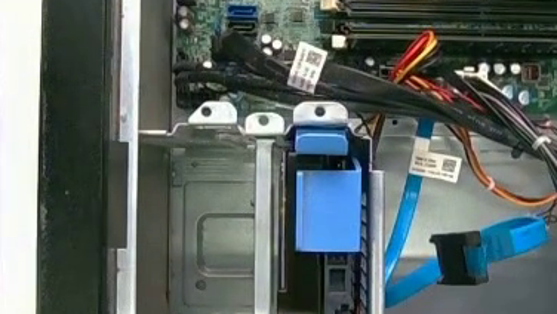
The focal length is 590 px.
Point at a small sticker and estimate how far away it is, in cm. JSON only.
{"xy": [433, 165], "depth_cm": 29.0}
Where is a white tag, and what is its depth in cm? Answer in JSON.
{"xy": [311, 59], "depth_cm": 25.3}
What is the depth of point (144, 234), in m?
0.278
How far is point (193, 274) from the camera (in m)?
0.337
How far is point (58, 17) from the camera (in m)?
0.169
